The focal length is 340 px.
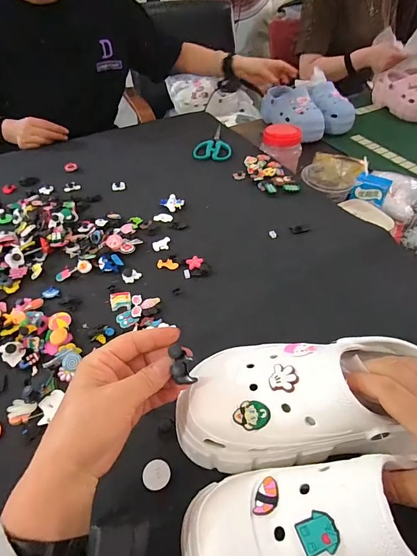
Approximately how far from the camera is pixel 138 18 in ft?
3.245

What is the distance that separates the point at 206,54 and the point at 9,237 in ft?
2.712

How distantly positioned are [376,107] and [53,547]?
1.516m

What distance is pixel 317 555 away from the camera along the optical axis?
8.49 inches

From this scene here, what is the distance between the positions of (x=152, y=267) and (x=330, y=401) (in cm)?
33.3

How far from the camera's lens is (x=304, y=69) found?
1376 mm

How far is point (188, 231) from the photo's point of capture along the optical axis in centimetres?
57.8

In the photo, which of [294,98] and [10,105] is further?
[294,98]

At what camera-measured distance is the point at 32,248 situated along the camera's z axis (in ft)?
1.764

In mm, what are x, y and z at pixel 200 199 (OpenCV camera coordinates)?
(-15, -147, 647)

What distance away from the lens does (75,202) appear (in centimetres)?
62.8

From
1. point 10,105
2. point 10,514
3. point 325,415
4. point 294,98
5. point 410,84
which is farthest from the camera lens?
point 410,84

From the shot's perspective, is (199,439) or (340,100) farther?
(340,100)

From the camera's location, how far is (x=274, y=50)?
1.615 m

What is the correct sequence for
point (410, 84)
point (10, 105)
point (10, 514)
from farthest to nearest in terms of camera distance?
point (410, 84)
point (10, 105)
point (10, 514)

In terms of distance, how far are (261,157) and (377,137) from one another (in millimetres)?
799

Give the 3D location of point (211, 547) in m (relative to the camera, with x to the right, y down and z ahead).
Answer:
(0.002, 0.178, 0.227)

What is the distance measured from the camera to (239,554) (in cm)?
22.4

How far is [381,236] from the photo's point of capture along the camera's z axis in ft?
1.861

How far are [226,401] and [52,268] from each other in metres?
0.360

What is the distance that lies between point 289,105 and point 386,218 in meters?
0.561

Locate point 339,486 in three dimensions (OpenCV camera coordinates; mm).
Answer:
(87, 139, 228)

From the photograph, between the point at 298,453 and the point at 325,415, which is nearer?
the point at 325,415
